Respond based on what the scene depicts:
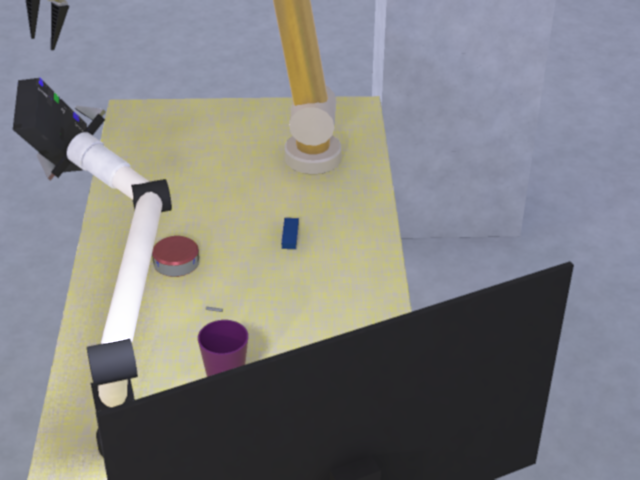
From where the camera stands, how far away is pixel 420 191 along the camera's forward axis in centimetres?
341.3

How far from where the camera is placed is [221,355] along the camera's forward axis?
171.8 cm

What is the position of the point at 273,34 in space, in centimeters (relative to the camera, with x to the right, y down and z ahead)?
(-19.1, -84.6, 458.4)

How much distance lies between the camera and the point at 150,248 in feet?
5.481

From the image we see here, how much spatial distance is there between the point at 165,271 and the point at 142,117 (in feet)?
1.808

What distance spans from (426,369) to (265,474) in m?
0.220

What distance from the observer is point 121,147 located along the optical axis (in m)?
2.347

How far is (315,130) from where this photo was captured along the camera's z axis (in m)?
2.215

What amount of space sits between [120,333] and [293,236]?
2.194 feet

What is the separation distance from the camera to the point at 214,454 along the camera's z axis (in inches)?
47.59

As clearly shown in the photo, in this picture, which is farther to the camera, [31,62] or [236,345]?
[31,62]

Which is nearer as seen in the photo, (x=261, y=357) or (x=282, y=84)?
(x=261, y=357)

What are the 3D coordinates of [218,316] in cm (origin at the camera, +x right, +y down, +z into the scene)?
(-17.7, 13.3, 193.7)

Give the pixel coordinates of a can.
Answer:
(175, 256)

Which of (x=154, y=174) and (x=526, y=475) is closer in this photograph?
(x=154, y=174)

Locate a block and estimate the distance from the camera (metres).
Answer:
(290, 233), 2.098 metres

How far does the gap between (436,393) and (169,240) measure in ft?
2.809

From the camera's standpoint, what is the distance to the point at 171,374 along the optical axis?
1826 mm

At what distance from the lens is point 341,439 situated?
4.235 ft
